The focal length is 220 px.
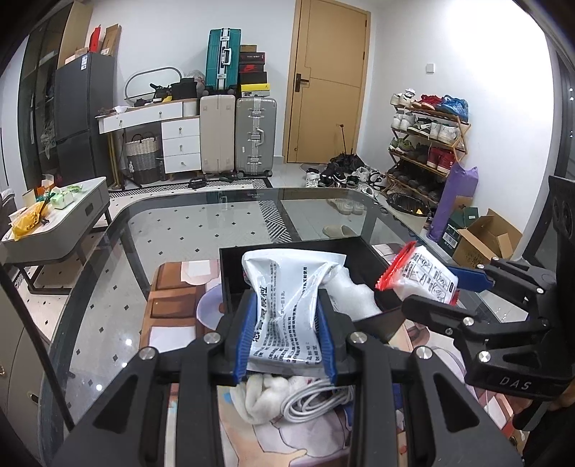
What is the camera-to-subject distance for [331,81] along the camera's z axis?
1.971 metres

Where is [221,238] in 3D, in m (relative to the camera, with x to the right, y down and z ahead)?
(-0.126, 0.000, 0.416)

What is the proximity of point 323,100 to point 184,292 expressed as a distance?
2510 millimetres

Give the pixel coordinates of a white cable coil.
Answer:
(316, 398)

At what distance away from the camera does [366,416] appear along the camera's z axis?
0.133 feet

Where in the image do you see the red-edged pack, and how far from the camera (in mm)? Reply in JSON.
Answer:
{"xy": [427, 276], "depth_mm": 129}

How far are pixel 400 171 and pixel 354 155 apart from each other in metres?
0.821

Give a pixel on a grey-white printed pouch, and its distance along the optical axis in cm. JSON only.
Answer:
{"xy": [287, 305], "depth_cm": 11.6}

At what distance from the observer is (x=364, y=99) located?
7.048ft

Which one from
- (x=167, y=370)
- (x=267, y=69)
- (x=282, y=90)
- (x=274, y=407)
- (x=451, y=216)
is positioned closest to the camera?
(x=167, y=370)

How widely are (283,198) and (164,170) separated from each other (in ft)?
5.571

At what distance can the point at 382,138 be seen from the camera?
6.858ft

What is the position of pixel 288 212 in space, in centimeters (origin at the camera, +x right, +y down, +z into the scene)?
(0.5, -6.5, 54.3)

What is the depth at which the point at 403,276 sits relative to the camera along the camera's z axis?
5.13 inches

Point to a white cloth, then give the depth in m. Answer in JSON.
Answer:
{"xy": [266, 398], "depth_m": 0.138}

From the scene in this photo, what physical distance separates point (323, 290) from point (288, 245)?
0.132 meters

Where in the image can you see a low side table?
(57,219)

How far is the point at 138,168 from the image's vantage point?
5.431ft

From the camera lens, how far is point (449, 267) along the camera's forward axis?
14.2 centimetres

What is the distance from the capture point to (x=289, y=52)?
5.553 ft

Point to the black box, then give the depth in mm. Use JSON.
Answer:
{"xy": [233, 280], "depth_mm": 249}

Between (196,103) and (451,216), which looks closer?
(451,216)

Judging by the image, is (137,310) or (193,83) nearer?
(137,310)
